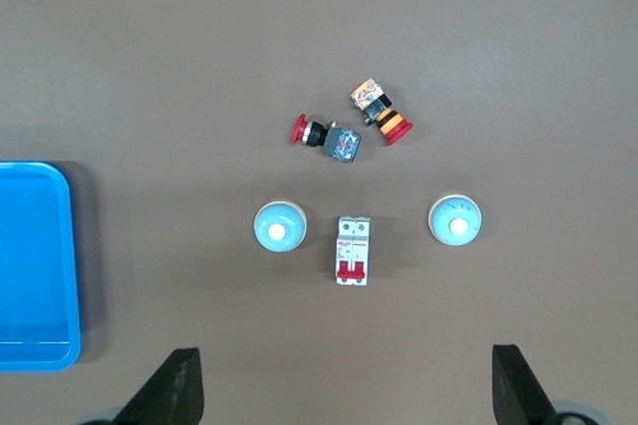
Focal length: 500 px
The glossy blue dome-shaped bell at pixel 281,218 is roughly 6.0 cm across.
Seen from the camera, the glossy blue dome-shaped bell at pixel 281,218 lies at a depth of 58.1 cm.
